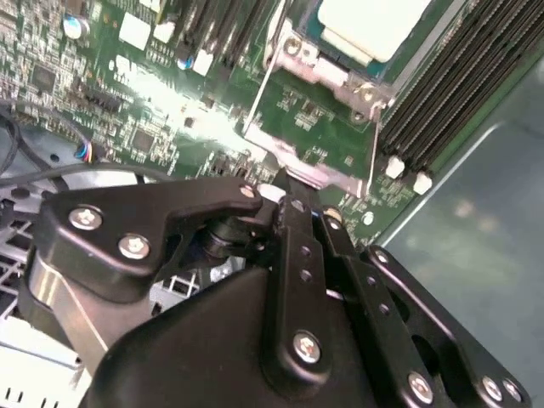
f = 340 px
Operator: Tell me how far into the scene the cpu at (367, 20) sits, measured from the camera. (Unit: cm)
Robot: Approx. 15.8 cm
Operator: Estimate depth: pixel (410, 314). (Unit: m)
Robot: Approx. 0.107 m
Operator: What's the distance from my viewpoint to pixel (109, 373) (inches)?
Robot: Approx. 2.0 in
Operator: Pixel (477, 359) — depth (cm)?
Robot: Approx. 9.1 cm
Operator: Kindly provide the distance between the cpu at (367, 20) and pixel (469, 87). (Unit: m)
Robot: Approx. 0.068 m
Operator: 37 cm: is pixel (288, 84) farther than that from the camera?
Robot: No
